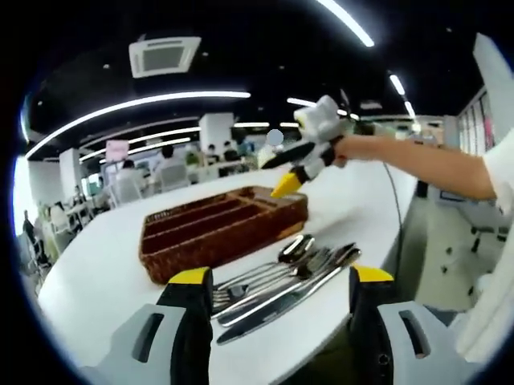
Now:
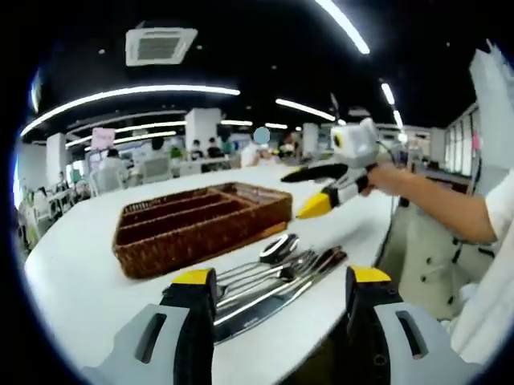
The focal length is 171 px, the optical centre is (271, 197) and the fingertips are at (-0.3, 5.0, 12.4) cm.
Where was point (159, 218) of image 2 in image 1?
[181, 226]
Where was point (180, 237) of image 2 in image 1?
[202, 242]
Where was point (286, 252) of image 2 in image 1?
[301, 251]
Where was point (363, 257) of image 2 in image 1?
[377, 252]
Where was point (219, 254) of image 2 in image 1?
[240, 257]
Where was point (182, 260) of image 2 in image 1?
[206, 264]
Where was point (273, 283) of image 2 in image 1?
[290, 281]
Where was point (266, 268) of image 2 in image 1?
[283, 267]
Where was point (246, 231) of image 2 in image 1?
[264, 233]
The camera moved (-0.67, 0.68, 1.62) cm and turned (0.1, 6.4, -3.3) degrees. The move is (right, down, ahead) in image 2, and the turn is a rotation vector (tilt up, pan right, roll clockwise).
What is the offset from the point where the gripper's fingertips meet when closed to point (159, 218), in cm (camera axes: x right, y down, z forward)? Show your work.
In image 1: (181, 226)
Lens distortion: too large to triangulate
Depth by eye ≈ 24.9 cm
Right of the camera ≈ -19.5 cm
Down from the camera ≈ 3.6 cm
Offset = (right, down, depth) - fingertips = (-19.5, 3.6, 24.9) - (-0.3, 5.0, 12.4) = (-19.2, -1.4, 12.5) cm
Would closing now pinch that exact spot? no
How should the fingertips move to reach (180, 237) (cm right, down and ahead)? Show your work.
In image 1: (202, 242)
Lens distortion: too large to triangulate
Depth by eye ≈ 20.2 cm
Right of the camera ≈ -12.3 cm
Down from the camera ≈ 5.3 cm
Offset = (right, down, depth) - fingertips = (-12.3, 5.3, 20.2) - (-0.3, 5.0, 12.4) = (-12.0, 0.3, 7.8) cm
Would closing now pinch that exact spot? no
